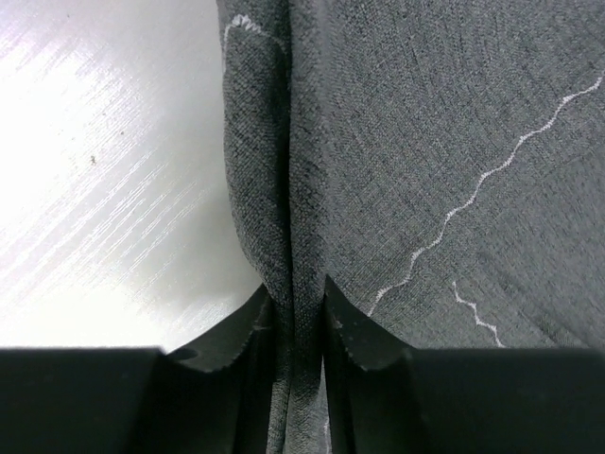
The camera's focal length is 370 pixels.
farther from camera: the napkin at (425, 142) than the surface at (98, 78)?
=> yes
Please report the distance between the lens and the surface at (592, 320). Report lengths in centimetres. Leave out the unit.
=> 22.7
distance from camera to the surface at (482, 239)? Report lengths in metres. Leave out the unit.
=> 0.175
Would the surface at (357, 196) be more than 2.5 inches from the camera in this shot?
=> yes
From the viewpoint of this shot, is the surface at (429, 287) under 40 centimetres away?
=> yes
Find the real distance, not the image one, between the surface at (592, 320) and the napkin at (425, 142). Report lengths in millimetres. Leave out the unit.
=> 178
